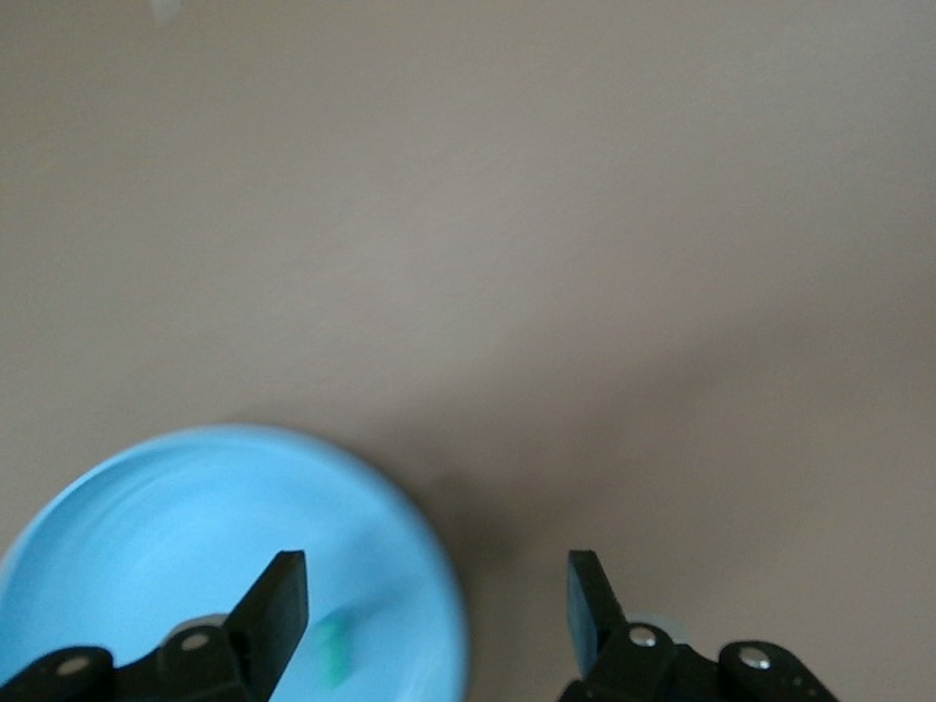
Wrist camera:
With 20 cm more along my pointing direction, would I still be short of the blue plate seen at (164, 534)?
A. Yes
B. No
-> B.
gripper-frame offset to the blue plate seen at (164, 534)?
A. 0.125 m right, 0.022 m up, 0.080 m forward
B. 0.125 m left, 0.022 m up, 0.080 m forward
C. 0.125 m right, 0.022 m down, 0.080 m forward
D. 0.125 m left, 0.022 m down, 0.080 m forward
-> D.
